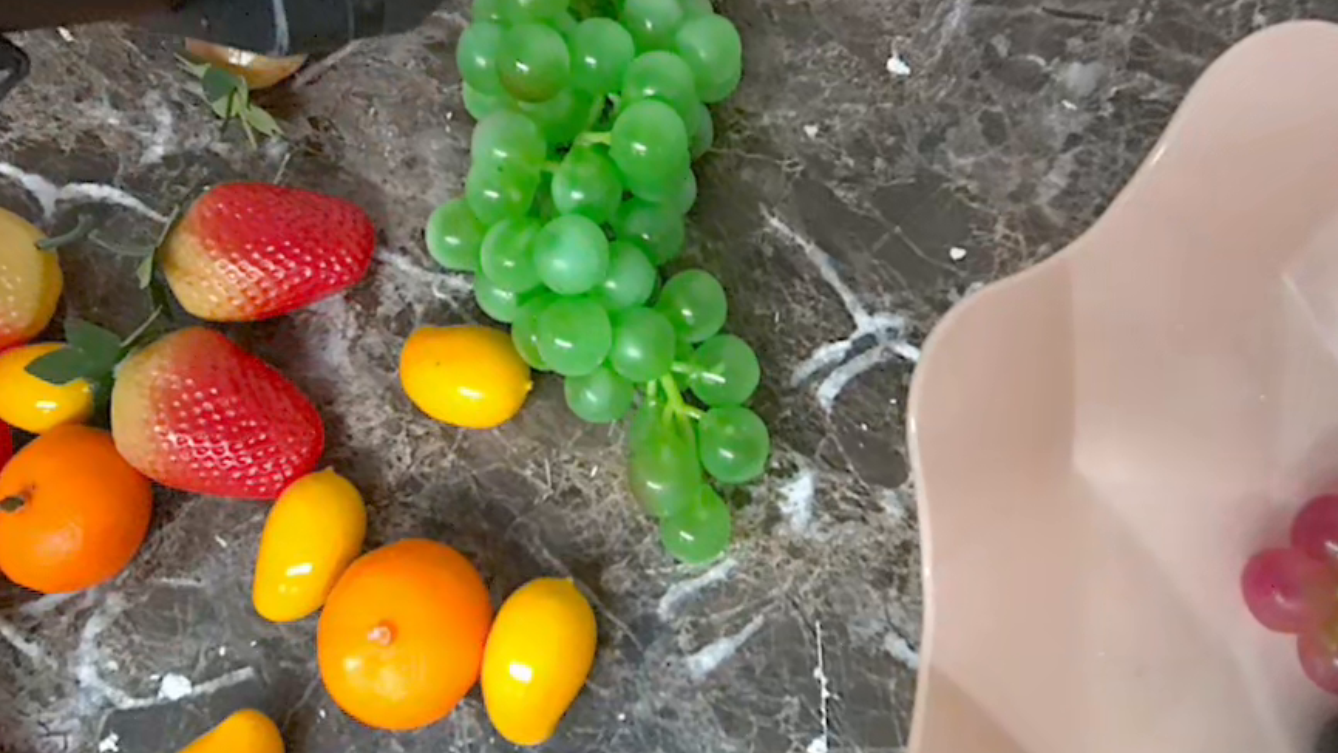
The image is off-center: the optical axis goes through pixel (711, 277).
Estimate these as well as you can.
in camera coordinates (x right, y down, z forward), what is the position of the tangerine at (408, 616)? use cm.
(-7.8, 7.6, 25.8)
